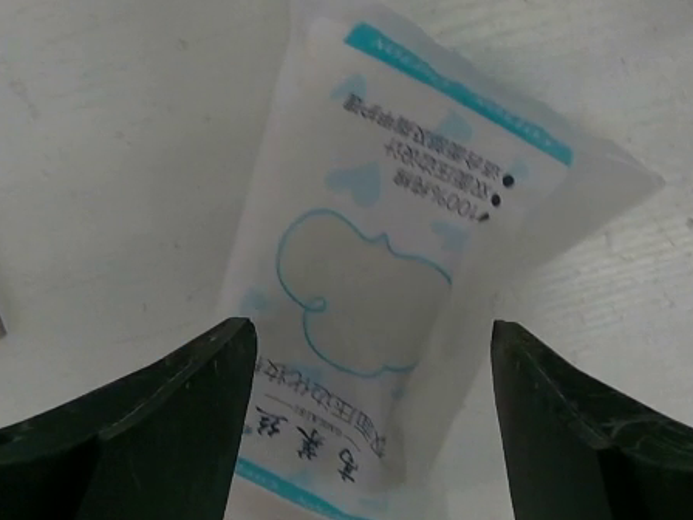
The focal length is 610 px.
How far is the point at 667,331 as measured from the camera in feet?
0.59

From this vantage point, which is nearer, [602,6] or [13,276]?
[602,6]

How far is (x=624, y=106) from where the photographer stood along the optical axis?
6.53 inches

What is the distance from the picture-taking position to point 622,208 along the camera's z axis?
0.568 ft

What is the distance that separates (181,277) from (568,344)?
126 mm

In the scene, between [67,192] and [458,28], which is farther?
[67,192]

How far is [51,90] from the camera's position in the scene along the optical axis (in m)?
0.19

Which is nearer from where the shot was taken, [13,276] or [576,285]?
[576,285]

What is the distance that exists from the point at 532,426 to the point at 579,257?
9.0 cm

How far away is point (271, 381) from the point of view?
170 millimetres

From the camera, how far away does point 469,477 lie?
0.672 ft

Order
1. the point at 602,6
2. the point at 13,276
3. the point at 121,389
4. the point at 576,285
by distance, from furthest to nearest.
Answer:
the point at 13,276
the point at 576,285
the point at 602,6
the point at 121,389

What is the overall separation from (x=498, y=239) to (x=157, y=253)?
109 millimetres

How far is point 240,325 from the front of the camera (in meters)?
0.14

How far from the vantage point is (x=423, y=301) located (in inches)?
6.86

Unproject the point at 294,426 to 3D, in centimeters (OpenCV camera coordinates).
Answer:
(-1.4, 4.7, 17.2)

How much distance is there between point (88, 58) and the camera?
18.8 cm

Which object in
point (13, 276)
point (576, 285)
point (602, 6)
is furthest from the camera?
point (13, 276)

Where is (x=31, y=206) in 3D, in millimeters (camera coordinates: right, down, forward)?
(-102, -17, 204)

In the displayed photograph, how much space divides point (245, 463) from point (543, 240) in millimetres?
109

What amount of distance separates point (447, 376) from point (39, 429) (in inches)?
5.33

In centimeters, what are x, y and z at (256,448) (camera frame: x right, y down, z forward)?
(-2.5, 5.3, 17.3)

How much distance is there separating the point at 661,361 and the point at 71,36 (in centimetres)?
20.6
